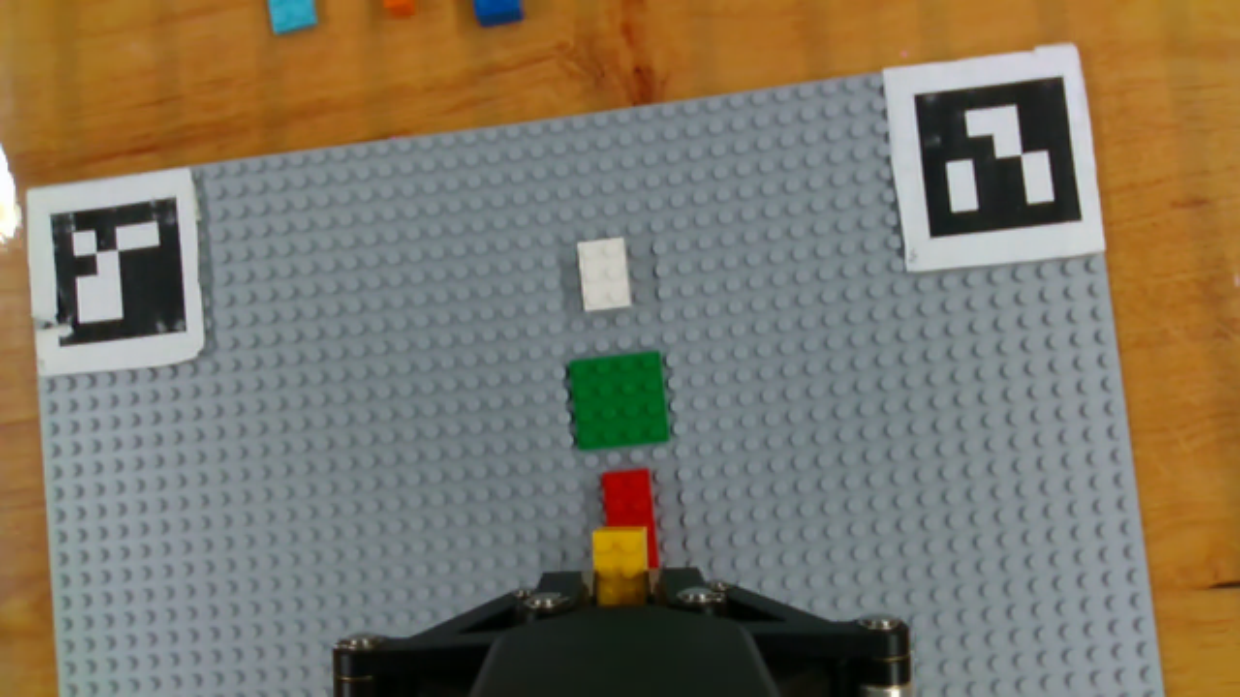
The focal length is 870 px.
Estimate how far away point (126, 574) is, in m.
0.32
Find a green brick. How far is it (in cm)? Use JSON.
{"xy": [620, 403], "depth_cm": 30.0}
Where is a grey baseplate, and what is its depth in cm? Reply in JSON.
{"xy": [349, 446], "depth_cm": 31.1}
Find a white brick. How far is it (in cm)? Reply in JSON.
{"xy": [603, 275], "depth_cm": 29.8}
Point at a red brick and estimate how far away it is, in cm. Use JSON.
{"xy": [626, 498], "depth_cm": 29.3}
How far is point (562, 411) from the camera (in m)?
0.30
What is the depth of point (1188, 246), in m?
0.29
